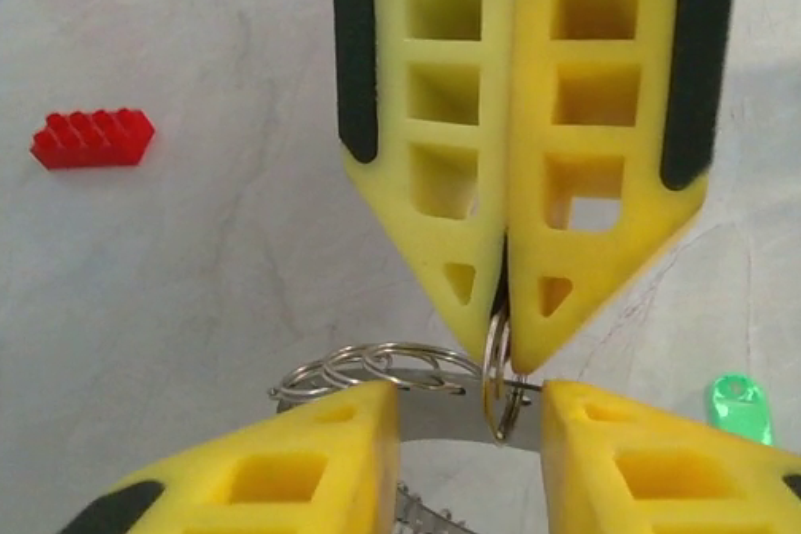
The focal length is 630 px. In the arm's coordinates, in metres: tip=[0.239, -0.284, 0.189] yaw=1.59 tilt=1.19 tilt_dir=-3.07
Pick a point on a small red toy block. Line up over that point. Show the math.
Small red toy block: at (80, 139)
Going straight down, the gripper lands at: (475, 432)
Gap right in the picture ~ -0.261 m
Gap up in the picture ~ 0.245 m
Picture right, in the arm's axes = (cos(yaw), sin(yaw)) = (cos(1.59), sin(1.59)) = (-0.019, 1.000)
Picture up, in the arm's axes = (-sin(yaw), cos(yaw)) = (-1.000, -0.019)
Move = gap right * picture right + gap up * picture up = -0.261 * (-0.019, 1.000) + 0.245 * (-1.000, -0.019) = (-0.240, -0.266) m
Goal = tip + move = (0.239, -0.284) + (-0.240, -0.266) = (-0.001, -0.550) m
Length of the move = sqrt((-0.240)**2 + (-0.266)**2) = 0.358 m
Lined up already (within 0.02 m)? 0.358 >= 0.02, so no
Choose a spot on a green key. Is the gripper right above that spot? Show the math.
Green key: at (736, 401)
Going straight down, the gripper lands at: (475, 432)
Gap right in the picture ~ 0.087 m
Gap up in the picture ~ 0.065 m
Picture right, in the arm's axes = (cos(yaw), sin(yaw)) = (cos(1.59), sin(1.59)) = (-0.019, 1.000)
Picture up, in the arm's axes = (-sin(yaw), cos(yaw)) = (-1.000, -0.019)
Move = gap right * picture right + gap up * picture up = 0.087 * (-0.019, 1.000) + 0.065 * (-1.000, -0.019) = (-0.067, 0.086) m
Goal = tip + move = (0.239, -0.284) + (-0.067, 0.086) = (0.172, -0.198) m
Length of the move = sqrt((-0.067)**2 + 0.086**2) = 0.109 m
Lined up (within 0.02 m)? 0.109 >= 0.02, so no
